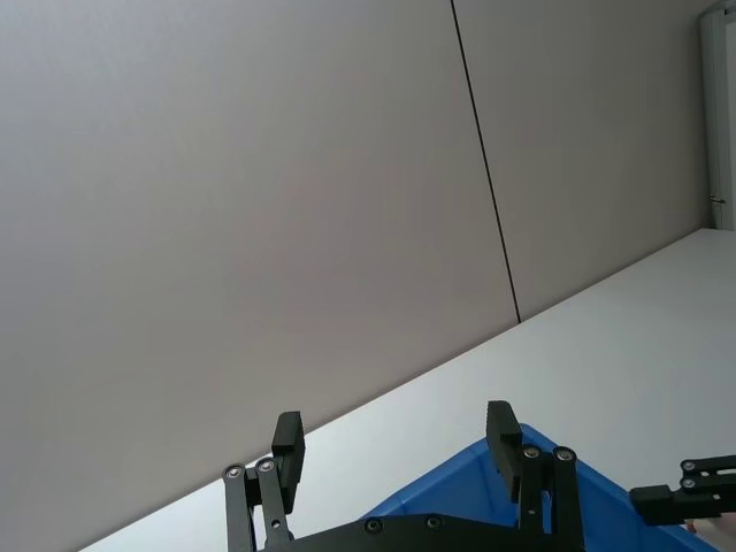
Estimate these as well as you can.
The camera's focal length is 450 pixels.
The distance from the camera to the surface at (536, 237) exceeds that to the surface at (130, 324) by 7.5 in.
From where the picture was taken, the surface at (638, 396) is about 18.6 in away.
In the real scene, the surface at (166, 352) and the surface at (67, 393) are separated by 4.0 in, point to point.
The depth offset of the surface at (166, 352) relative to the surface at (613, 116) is -7.2 in.
